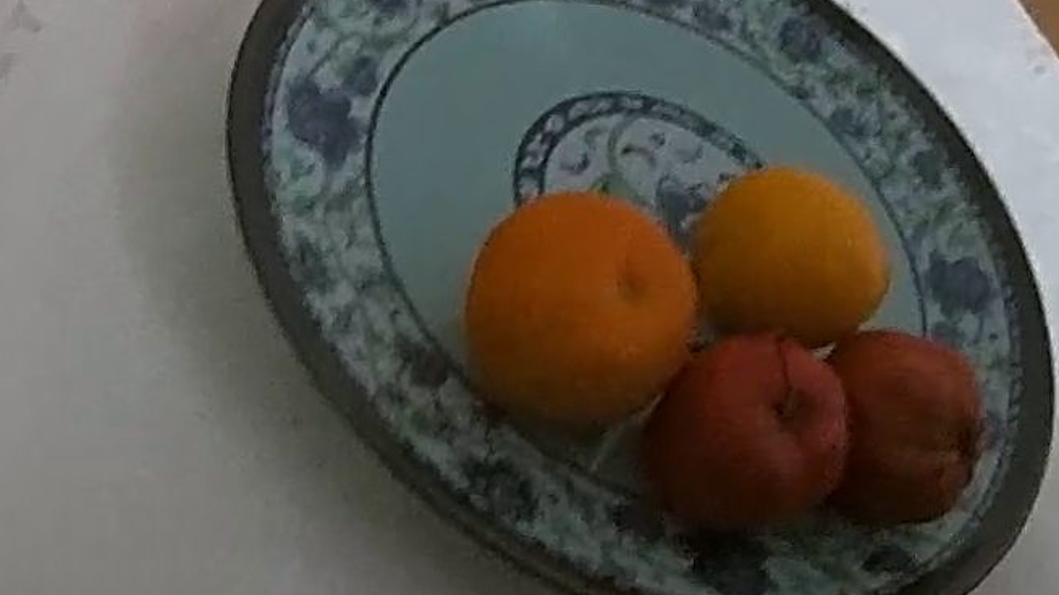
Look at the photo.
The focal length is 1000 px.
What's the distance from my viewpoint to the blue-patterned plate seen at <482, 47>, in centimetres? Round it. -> 20 cm
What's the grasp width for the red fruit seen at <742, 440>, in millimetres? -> 31 mm
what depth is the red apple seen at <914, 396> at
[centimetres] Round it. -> 16 cm
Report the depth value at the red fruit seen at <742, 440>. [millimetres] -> 144 mm
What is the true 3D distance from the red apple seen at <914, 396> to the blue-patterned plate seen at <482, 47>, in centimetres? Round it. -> 11 cm
